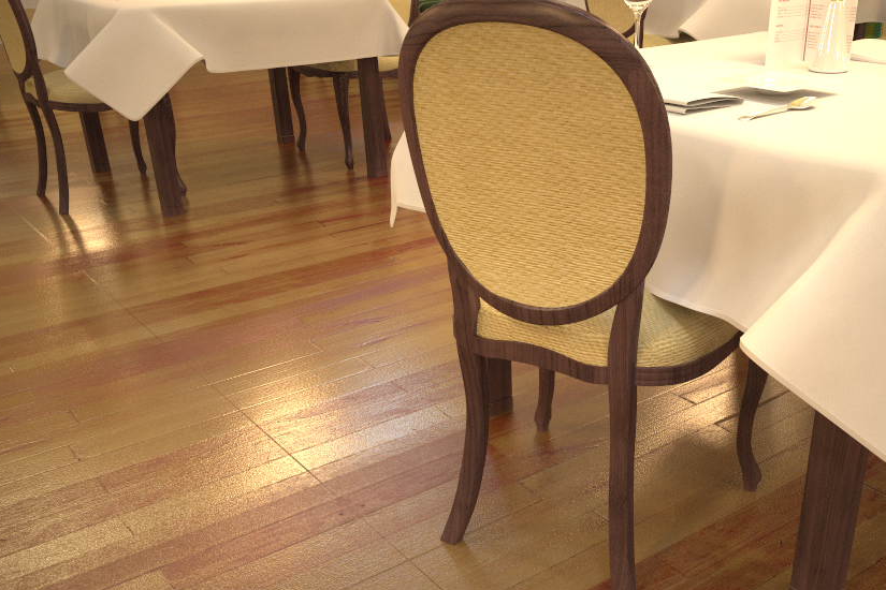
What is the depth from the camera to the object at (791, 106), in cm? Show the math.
Edge pixels: (739, 117), (814, 103)
True span parallel to the image plane: about 12.1 cm
Span in pixels = sqrt((814 - 739)^2 + (117 - 103)^2) = 76 px
Focal length: about 950 px
Distance = focal length * true span / span in pixels = 950 * 12.1 / 76 = 151.2 cm
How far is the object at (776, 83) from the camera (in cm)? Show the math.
Edge pixels: (711, 81), (841, 87)
True span parallel to the image plane: about 22.6 cm
Span in pixels = sqrt((841 - 711)^2 + (87 - 81)^2) = 130 px
Distance = focal length * true span / span in pixels = 950 * 22.6 / 130 = 165.2 cm
